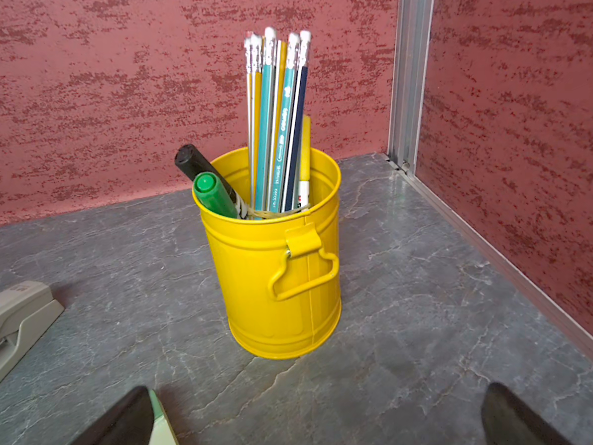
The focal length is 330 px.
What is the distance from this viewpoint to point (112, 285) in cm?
31.8

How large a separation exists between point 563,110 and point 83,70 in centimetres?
48.1

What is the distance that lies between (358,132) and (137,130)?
305 mm

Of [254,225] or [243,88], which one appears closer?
[254,225]

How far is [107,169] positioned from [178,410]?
33.4 centimetres

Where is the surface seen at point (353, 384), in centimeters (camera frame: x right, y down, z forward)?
(3.8, 10.0, 22.3)

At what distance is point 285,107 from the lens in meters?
0.205

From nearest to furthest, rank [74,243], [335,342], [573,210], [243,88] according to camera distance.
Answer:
[335,342] < [573,210] < [74,243] < [243,88]

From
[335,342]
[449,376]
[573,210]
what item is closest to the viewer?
[449,376]

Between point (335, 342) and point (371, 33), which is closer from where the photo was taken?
point (335, 342)

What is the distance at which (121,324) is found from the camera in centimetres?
28.1

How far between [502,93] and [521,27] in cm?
5.6

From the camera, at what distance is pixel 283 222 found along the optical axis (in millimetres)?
177

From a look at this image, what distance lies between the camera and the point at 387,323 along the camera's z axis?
0.256 m

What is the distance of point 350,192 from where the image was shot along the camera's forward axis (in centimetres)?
40.7

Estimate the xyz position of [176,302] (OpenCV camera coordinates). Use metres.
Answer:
(-0.103, 0.064, 0.296)

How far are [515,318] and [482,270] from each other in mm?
49

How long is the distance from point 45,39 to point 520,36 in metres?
0.474

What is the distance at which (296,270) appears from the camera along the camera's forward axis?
7.69 inches

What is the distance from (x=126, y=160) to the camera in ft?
1.465

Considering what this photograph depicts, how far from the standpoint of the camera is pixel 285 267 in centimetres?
18.9

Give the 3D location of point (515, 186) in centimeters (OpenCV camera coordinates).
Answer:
(22.6, -3.5, 33.4)

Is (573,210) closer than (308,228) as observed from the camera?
No
